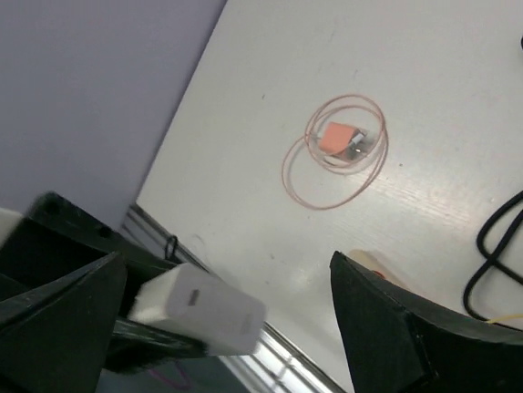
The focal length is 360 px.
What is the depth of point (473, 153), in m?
0.408
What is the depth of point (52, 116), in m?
0.633
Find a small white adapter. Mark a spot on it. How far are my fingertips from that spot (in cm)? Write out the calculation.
Where the fingertips would meet: pixel (225, 261), depth: about 14.9 cm
Small white adapter: pixel (186, 301), depth: about 17.0 cm
Forward = object depth - fingertip depth = 17.0 - 14.9 = 2.1 cm
Right of the fingertips: about -1.9 cm
Down from the fingertips: about 2.2 cm
Total distance = sqrt(forward^2 + right^2 + down^2) = sqrt(2.1^2 + (-1.9)^2 + 2.2^2) = 3.6 cm
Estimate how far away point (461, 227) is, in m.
0.401
